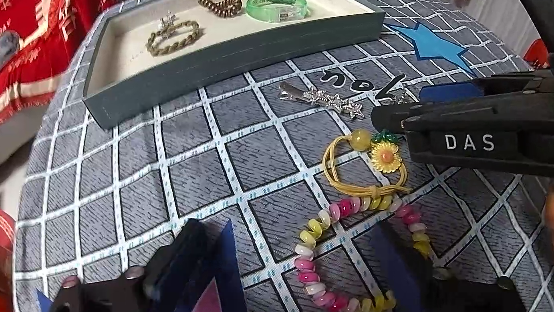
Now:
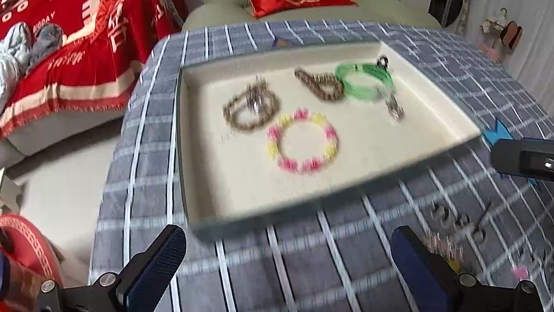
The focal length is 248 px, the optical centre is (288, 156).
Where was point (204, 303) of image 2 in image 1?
[96, 177]
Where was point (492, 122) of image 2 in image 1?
[412, 24]
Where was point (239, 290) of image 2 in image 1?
[123, 157]
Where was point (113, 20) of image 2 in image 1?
[62, 12]
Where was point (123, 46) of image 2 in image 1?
[74, 33]
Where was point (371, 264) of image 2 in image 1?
[245, 119]
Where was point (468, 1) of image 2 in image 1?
out of view
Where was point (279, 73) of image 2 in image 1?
[191, 9]
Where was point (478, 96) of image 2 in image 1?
[398, 8]
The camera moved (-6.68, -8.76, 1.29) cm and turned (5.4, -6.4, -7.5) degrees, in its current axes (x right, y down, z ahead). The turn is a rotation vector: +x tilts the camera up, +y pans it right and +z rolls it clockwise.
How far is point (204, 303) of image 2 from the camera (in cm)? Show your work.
Match in image 1: (96, 177)
Lens distortion: too large to triangulate
Estimated depth ≈ 13.8 cm
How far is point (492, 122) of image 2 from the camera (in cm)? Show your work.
Match in image 1: (412, 24)
Lens distortion: too large to triangulate
Estimated depth ≈ 26.9 cm
